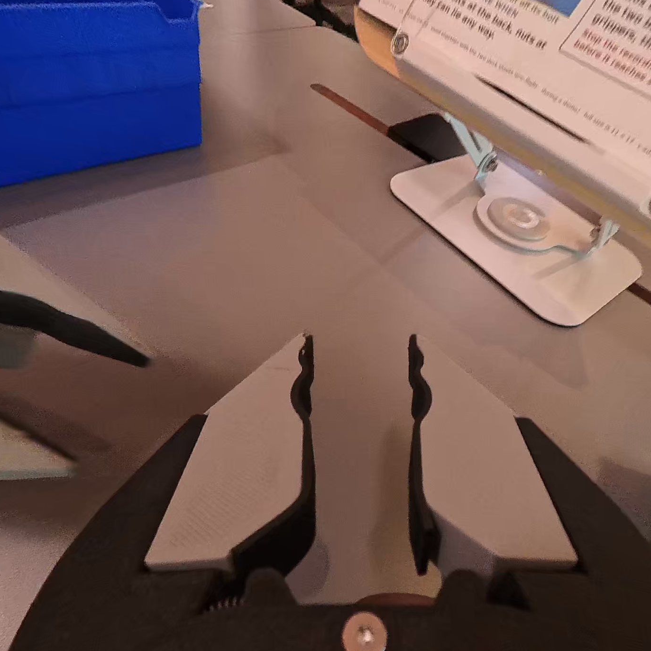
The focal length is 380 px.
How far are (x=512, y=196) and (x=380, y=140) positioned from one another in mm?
159

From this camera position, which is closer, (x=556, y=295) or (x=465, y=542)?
(x=465, y=542)

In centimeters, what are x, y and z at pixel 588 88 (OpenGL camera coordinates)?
(14.7, 12.9, -21.8)

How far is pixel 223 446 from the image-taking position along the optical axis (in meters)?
0.084

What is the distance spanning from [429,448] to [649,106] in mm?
238

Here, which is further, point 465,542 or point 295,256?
point 295,256

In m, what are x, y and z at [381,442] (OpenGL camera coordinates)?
(0.033, -0.070, -0.213)

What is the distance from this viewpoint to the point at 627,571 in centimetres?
5.2

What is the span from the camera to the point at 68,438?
200mm

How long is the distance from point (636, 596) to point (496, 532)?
0.83 inches

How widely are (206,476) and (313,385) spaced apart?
0.159m

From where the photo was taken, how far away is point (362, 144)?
0.442 m

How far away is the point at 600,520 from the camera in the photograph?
60mm

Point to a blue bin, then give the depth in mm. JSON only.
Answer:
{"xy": [45, 57], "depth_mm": 282}

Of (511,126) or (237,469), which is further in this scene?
(511,126)

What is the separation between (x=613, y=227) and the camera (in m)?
0.299

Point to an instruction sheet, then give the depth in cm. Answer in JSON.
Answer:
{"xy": [573, 42], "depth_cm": 22.4}

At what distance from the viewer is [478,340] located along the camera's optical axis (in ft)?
0.898

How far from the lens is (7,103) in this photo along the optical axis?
0.286 metres
